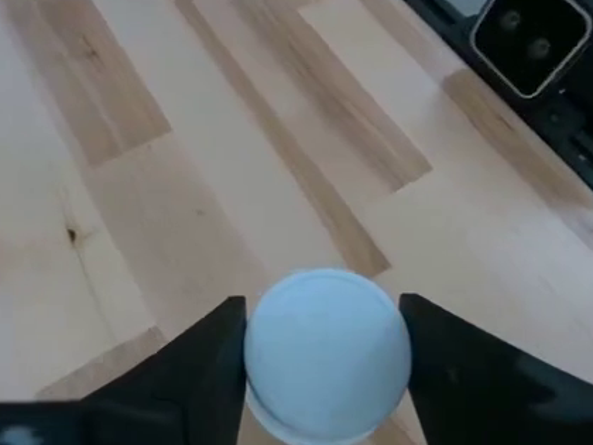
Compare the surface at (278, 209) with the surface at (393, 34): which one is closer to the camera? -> surface at (278, 209)
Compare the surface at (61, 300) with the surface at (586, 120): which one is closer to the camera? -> surface at (61, 300)
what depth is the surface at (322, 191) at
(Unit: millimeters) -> 193
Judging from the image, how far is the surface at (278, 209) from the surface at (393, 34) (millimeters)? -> 117
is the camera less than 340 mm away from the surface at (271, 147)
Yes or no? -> Yes.
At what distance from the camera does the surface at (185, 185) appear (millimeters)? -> 189
